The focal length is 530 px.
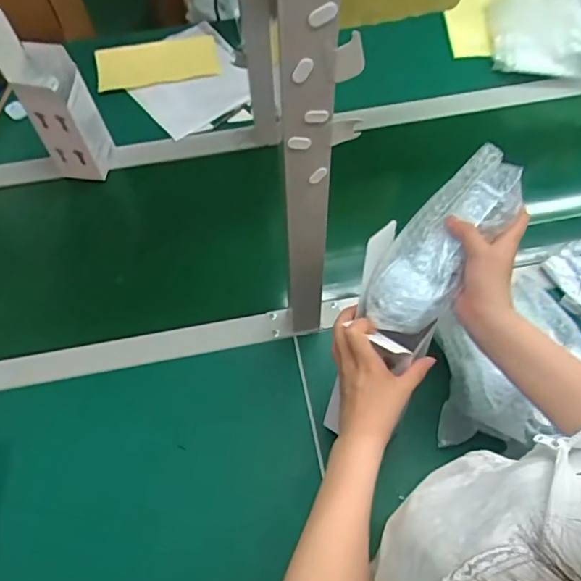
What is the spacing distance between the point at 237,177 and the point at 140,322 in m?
0.291

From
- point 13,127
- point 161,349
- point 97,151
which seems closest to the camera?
point 161,349

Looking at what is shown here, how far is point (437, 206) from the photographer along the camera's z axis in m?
0.498

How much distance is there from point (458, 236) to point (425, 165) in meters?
0.485

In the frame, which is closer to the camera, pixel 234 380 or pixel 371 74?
pixel 234 380

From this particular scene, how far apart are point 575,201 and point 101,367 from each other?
45.55 inches

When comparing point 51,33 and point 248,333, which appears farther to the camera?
point 51,33

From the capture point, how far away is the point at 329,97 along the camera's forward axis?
0.371 meters

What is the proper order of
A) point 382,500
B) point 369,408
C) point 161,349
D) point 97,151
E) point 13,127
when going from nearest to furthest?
point 369,408
point 382,500
point 161,349
point 97,151
point 13,127

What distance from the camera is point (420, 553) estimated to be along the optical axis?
0.848 ft

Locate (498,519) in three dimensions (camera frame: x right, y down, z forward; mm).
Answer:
(95, 105, 245)

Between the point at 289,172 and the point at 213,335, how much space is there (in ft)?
1.096

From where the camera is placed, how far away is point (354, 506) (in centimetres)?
45.3

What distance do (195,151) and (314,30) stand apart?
0.589 meters

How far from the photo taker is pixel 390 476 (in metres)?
0.629

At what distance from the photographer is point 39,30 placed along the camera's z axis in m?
1.002

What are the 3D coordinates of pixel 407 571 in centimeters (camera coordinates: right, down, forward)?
(5.8, 13.9, 26.4)

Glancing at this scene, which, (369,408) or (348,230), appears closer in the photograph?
(369,408)

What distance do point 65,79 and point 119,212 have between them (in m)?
0.219

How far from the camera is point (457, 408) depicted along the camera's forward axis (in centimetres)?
62.8

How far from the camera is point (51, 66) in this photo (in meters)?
0.707

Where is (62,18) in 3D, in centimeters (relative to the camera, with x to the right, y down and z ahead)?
(-42.9, -51.2, 100.2)

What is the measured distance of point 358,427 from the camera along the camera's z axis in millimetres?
477
